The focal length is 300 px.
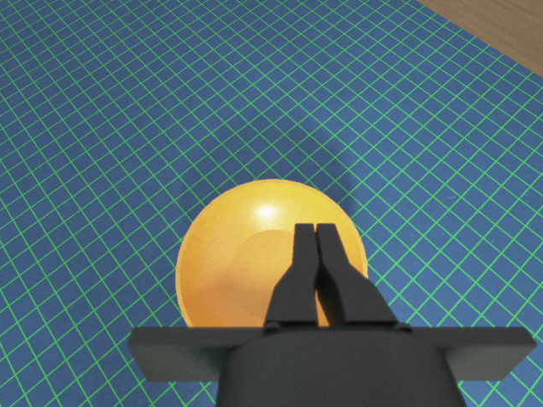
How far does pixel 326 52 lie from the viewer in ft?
1.047

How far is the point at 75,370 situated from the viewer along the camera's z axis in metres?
0.227

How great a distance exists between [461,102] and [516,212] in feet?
0.378

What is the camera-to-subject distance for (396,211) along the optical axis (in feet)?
0.827

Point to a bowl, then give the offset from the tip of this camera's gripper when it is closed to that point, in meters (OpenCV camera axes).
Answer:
[251,251], offset (-0.034, 0.022, 0.115)

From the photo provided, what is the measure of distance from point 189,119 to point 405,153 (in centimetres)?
20.8

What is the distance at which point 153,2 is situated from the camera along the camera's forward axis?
365 millimetres

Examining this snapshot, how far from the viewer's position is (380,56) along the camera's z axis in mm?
313

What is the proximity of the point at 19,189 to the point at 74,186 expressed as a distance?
0.051m

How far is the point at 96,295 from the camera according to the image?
0.246 metres

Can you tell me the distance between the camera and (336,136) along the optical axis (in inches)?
11.11

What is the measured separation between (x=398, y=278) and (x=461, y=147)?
13.8cm

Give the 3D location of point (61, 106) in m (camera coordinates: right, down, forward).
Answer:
(-0.216, -0.100, 0.317)

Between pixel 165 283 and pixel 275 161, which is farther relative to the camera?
pixel 275 161

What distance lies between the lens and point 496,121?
0.276 meters

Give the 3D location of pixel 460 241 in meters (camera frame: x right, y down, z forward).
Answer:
(0.153, 0.031, 0.239)
